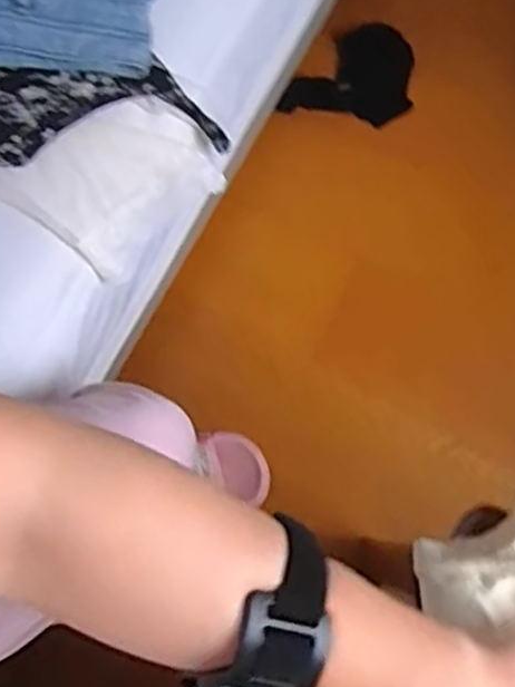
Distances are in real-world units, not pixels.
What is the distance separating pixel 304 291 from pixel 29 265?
546 millimetres

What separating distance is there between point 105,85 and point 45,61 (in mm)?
50

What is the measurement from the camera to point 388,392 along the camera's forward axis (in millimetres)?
1026

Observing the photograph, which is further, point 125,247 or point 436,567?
point 125,247

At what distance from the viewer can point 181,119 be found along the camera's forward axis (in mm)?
599

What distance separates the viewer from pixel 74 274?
21.87 inches

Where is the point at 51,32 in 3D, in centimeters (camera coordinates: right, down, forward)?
(-15.9, -23.8, 54.6)

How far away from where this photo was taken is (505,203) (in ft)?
3.999

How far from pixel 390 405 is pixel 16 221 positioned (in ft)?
2.012

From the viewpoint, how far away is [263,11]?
649 millimetres

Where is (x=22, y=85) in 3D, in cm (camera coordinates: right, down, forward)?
(-18.0, -19.6, 54.6)

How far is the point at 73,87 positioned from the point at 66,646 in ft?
1.304

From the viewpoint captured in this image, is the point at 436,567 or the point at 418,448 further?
the point at 418,448

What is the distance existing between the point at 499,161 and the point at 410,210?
16.5cm

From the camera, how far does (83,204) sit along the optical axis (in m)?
0.552

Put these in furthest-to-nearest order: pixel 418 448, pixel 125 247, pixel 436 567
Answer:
1. pixel 418 448
2. pixel 125 247
3. pixel 436 567

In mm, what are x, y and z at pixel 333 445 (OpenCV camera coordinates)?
(94, 123, 1027)

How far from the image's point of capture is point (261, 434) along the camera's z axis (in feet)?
3.425

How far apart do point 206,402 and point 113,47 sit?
58.3cm

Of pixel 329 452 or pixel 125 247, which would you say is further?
pixel 329 452

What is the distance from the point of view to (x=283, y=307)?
1.046 metres

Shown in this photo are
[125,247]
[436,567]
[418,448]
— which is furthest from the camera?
[418,448]

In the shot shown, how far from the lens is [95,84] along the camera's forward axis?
55.5 cm
